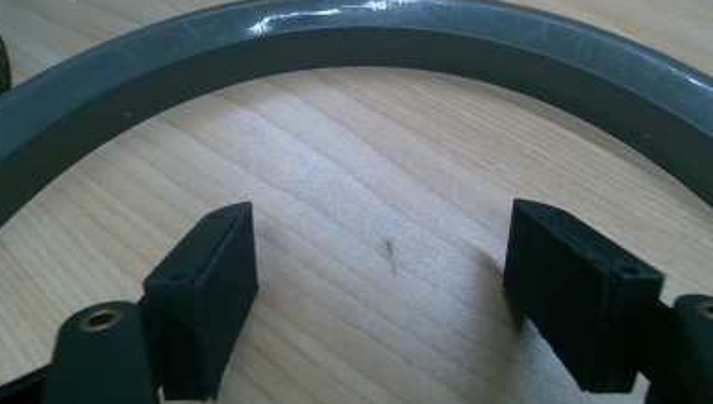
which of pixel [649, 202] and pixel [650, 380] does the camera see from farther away I think pixel [649, 202].
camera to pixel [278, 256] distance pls It's 10.9 centimetres away.
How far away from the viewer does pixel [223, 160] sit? The camera is 12.4 centimetres from pixel [223, 160].
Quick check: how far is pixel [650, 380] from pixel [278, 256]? They're about 8.2 centimetres apart.
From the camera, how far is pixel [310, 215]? About 11.5 centimetres from the camera.
